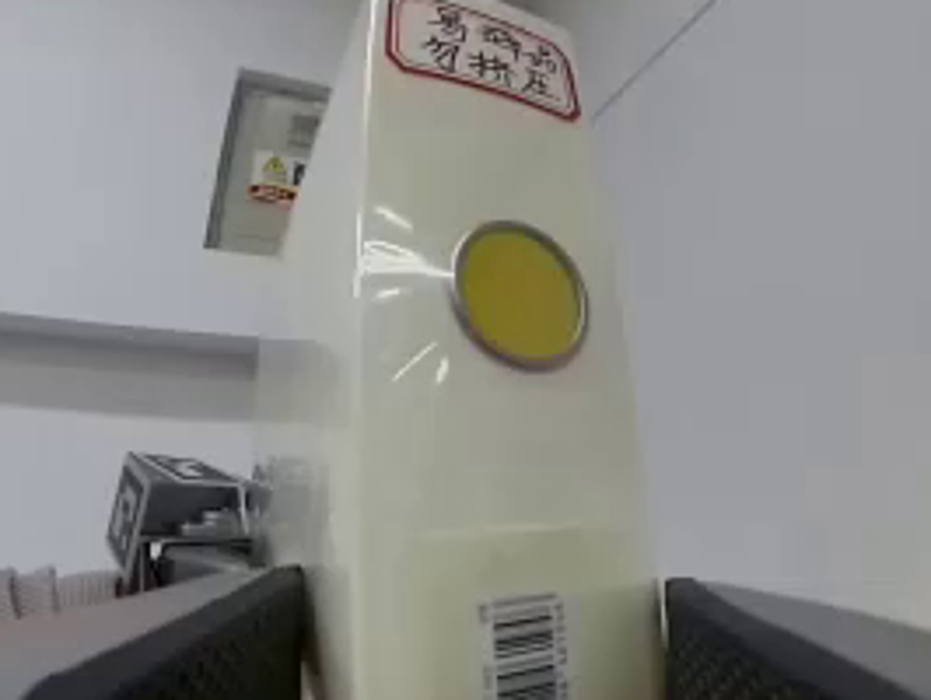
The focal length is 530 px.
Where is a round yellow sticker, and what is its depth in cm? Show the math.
Location: (516, 292)
Edge pixels: (521, 222), (521, 369)
Apparent size = 369 - 222 = 147 px
True size: about 2.9 cm
Depth = focal length * true size / apparent size = 530 * 2.9 / 147 = 10.5 cm
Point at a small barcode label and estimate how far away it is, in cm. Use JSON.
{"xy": [523, 691], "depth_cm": 8.2}
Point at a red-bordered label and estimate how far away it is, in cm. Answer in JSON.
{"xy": [488, 47], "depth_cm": 10.7}
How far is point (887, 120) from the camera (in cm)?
68.7
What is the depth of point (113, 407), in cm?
92.3
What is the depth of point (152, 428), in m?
0.94
